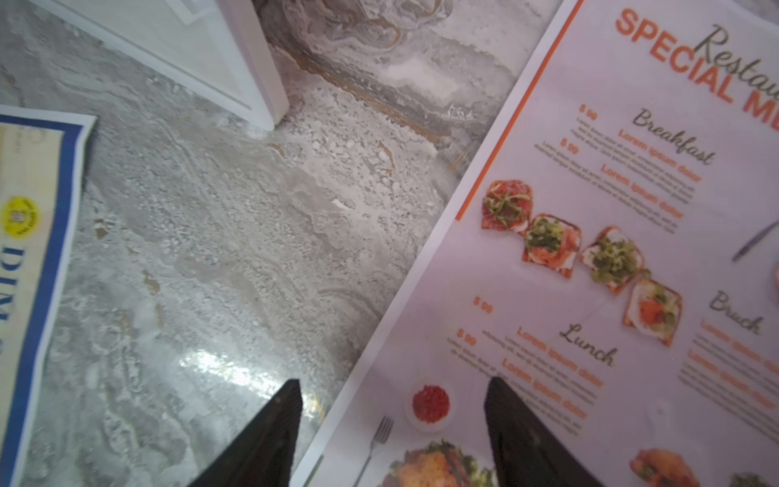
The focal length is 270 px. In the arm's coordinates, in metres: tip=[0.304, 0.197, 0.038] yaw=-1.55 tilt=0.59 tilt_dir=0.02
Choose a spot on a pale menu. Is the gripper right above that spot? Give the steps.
Pale menu: pixel (590, 283)
Where the gripper would land: (392, 370)
Error right in the picture ≈ 0.089 m
Error up in the picture ≈ 0.036 m
Picture right, in the arm's axes = (cos(yaw), sin(yaw)) = (cos(-1.55), sin(-1.55)) = (0.021, -1.000)
Picture up, in the arm's axes = (-sin(yaw), cos(yaw)) = (1.000, 0.021)
Move = error right · picture right + error up · picture up = 0.089 · (0.021, -1.000) + 0.036 · (1.000, 0.021) = (0.038, -0.088) m
Goal = tip + move = (0.304, 0.197) + (0.038, -0.088) = (0.342, 0.109) m
Length of the move = √(0.038² + (-0.088)²) = 0.096 m
Lined up (within 0.02 m)? 0.096 ≥ 0.02, so no
